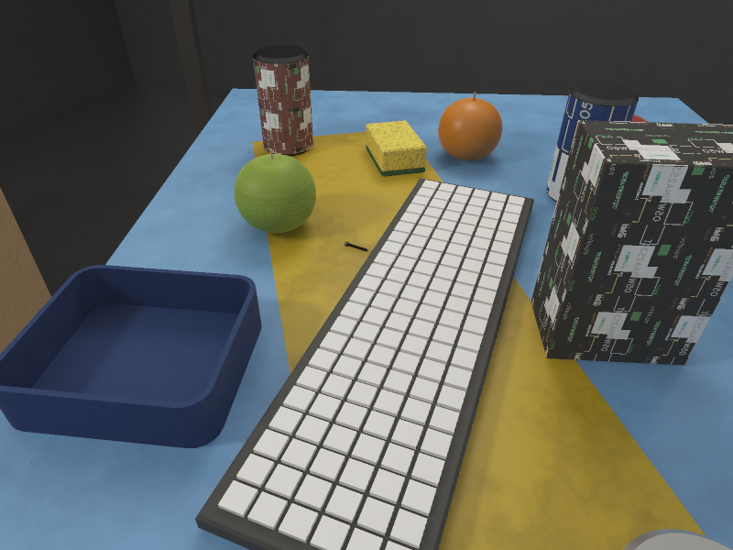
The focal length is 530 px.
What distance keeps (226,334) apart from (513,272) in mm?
253

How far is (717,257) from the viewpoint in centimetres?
34.1

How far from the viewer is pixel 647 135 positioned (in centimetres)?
33.9

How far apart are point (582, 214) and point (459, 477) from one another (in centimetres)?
18.5

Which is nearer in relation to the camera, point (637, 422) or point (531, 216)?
point (637, 422)

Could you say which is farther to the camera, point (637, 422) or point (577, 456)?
point (637, 422)

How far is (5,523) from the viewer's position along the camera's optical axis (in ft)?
0.996

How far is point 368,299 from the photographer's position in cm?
43.5

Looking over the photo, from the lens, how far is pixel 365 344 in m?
0.395

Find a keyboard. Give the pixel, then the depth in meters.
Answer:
[382,389], 0.365 meters

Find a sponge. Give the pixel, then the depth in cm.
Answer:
(395, 148), 62.6 cm

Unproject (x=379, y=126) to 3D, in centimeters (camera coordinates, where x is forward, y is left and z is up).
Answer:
(67.8, -1.7, 19.0)

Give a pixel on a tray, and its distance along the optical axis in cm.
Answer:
(133, 357), 40.3 cm

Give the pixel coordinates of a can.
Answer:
(284, 99)

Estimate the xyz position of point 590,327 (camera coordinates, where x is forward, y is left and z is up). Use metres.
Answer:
(0.385, -0.163, -0.038)

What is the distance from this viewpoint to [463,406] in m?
0.354

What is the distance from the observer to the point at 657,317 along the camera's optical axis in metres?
0.375

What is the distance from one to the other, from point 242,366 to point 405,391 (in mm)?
122

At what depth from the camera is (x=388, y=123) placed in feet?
2.258

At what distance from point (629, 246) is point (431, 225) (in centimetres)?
21.6

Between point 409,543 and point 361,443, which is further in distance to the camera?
point 361,443
